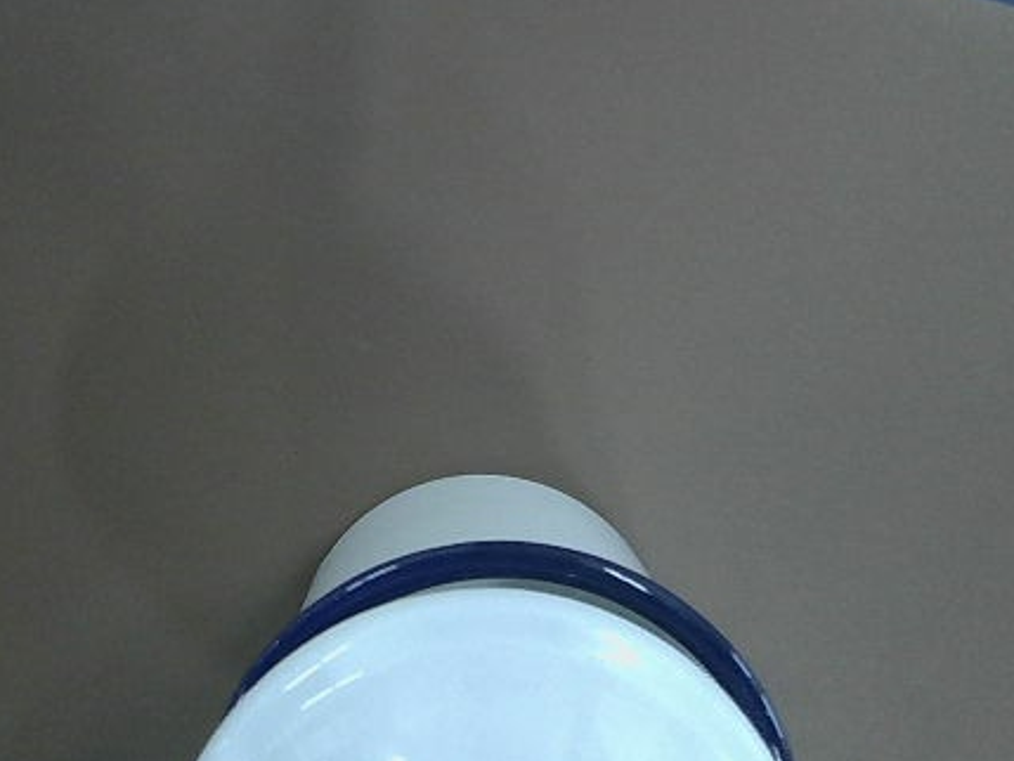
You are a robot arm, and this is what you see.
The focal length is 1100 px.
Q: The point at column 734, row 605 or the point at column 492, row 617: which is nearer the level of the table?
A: the point at column 734, row 605
